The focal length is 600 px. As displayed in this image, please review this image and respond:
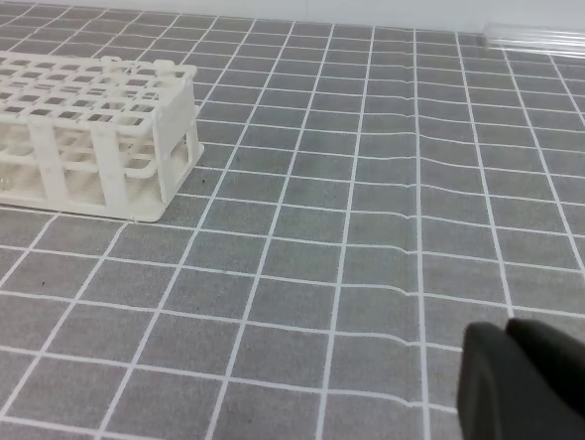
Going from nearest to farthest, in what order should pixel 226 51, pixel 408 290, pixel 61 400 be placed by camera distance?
1. pixel 61 400
2. pixel 408 290
3. pixel 226 51

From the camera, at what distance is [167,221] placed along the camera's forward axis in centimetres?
39.3

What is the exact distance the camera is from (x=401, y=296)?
0.340 meters

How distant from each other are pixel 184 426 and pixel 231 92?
0.366 m

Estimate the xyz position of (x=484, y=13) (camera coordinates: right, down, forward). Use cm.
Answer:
(21.6, -23.2, 70.1)

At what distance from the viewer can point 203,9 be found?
2.468ft

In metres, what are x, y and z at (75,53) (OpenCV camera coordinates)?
(-0.227, -0.174, 0.637)

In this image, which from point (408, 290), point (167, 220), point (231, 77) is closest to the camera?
point (408, 290)

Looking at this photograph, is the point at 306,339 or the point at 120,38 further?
the point at 120,38

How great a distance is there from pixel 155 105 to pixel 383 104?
0.237m

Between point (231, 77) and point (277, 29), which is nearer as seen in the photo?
point (231, 77)

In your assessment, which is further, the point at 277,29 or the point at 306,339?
the point at 277,29

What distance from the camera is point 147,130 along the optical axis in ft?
1.183

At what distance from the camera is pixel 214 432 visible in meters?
0.263

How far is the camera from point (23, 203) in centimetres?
39.7

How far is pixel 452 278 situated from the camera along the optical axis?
0.354 meters

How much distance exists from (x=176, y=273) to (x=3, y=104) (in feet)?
0.523

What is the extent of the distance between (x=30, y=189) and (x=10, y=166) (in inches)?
0.73

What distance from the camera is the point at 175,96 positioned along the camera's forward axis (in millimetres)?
393

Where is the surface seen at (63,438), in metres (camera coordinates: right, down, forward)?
(-0.099, 0.095, 0.259)

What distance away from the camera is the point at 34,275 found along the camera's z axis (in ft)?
1.134

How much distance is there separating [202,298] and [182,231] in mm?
65

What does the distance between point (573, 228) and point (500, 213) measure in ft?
0.149
